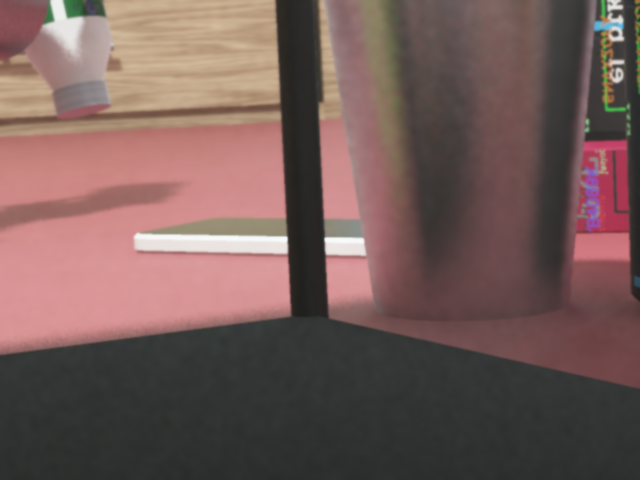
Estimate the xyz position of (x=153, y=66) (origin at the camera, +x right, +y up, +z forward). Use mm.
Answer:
(-175, 182, 1905)

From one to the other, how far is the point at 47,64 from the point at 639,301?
0.484 metres

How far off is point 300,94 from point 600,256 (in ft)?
0.697

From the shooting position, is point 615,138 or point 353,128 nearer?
point 353,128

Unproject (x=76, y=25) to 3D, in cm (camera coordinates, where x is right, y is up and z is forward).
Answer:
(-12.9, 11.4, 96.0)

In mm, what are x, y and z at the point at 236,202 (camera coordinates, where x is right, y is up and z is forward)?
(-46, 21, 1000)

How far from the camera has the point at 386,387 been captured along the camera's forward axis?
1.370 feet

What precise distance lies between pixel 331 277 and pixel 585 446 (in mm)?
326

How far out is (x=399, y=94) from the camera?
546 millimetres

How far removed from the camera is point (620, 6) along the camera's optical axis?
0.805 metres

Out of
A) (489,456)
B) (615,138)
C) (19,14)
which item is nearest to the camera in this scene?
(489,456)

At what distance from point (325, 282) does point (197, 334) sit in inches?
1.79

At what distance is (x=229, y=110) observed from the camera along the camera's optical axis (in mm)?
1931

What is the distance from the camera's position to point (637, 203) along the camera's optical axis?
55.3 centimetres

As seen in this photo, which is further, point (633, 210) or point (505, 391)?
point (633, 210)

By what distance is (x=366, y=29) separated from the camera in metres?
0.548

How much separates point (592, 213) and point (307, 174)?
0.899ft

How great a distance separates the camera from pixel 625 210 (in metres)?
0.766

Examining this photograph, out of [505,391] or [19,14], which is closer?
[505,391]

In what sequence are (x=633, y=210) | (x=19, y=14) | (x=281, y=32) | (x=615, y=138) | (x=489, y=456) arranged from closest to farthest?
(x=489, y=456), (x=281, y=32), (x=633, y=210), (x=615, y=138), (x=19, y=14)

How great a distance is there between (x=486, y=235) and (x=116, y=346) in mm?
124

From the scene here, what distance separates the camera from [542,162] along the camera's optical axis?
55.1cm

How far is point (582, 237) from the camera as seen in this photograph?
0.759 meters
